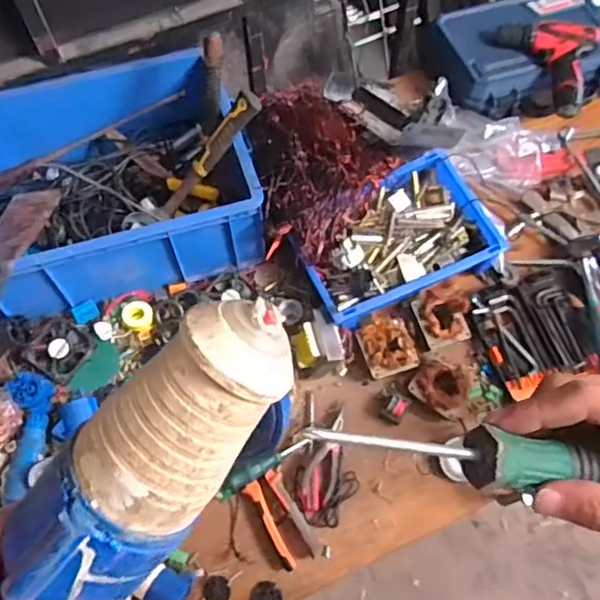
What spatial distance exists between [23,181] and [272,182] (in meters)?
0.506

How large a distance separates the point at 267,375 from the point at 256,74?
44.21 inches

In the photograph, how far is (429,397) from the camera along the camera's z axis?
89.7 centimetres

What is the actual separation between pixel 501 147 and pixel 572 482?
0.971 meters

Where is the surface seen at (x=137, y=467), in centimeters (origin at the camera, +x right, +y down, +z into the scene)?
(-5.9, 6.1, 21.4)

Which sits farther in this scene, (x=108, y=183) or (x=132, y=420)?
(x=108, y=183)

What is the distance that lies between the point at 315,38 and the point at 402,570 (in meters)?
1.396

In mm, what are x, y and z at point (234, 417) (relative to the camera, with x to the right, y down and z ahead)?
(-24, 42, 213)

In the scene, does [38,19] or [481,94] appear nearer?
[38,19]

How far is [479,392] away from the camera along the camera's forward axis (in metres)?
0.932

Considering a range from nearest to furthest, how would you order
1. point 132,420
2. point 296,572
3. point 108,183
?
point 132,420
point 296,572
point 108,183

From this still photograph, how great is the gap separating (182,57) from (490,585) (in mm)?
1420

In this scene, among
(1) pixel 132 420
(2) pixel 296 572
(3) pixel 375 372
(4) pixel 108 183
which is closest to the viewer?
(1) pixel 132 420

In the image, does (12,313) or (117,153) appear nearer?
(12,313)

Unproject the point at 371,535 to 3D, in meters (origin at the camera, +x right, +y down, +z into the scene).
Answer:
(0.102, 0.339, 0.850)

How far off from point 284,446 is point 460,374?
0.965 feet

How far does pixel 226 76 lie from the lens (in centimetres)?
145.5

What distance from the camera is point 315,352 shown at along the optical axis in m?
0.903

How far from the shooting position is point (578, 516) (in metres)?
0.258

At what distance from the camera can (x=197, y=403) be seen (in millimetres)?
208

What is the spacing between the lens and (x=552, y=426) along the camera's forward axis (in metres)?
0.267

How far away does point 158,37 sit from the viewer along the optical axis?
1.091 metres

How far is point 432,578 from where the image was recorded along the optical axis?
148.3cm
